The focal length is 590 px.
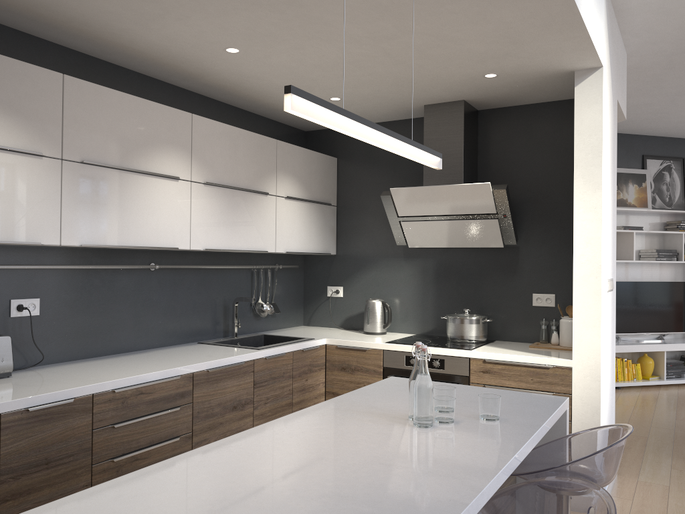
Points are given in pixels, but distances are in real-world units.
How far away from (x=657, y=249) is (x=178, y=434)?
20.1 ft

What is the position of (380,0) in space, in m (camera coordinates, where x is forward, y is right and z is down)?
(2.51, 0.16, -1.09)

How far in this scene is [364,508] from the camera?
51.2 inches

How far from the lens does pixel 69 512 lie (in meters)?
1.26

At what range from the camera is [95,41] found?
3027 millimetres

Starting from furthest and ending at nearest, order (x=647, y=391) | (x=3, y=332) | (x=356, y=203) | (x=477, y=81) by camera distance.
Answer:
1. (x=647, y=391)
2. (x=356, y=203)
3. (x=477, y=81)
4. (x=3, y=332)

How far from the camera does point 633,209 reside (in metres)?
6.86

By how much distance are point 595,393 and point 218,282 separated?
8.13ft

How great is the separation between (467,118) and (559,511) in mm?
2915

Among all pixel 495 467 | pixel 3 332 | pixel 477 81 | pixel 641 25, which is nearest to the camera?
pixel 495 467

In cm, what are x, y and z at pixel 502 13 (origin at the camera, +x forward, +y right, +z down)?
(262, 71, -108)

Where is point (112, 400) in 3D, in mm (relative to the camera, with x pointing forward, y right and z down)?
(2648, -1029, 640)

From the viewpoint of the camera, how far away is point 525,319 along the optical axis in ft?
13.4

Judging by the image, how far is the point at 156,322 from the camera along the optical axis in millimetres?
3638

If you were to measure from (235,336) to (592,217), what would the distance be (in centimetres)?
241

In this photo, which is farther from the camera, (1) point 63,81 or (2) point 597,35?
(2) point 597,35

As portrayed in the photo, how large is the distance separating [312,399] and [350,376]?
305 millimetres

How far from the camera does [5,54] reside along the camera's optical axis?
2.83 m

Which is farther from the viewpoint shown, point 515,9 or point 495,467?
point 515,9

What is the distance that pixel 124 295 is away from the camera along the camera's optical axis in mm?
3430

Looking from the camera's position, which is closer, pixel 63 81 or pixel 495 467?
pixel 495 467

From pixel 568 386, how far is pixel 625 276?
4.40 metres

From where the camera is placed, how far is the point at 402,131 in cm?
458
